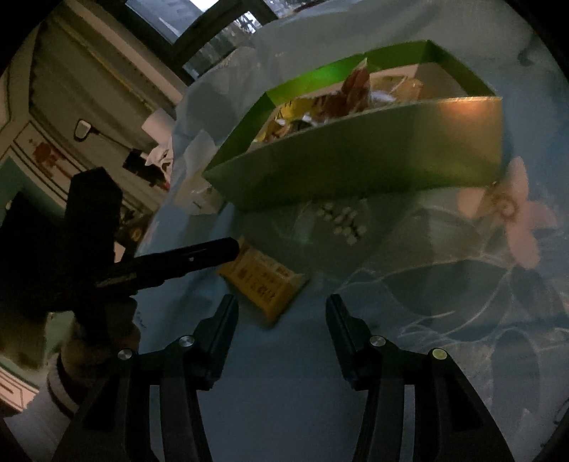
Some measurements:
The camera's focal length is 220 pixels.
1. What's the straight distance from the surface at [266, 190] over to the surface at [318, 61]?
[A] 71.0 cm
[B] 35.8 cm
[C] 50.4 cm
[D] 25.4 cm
B
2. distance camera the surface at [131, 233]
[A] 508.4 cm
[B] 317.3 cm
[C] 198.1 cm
C
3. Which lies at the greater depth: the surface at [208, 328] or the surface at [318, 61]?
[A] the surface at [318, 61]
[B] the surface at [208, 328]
A
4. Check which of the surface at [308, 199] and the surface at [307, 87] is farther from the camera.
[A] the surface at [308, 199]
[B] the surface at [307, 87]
B
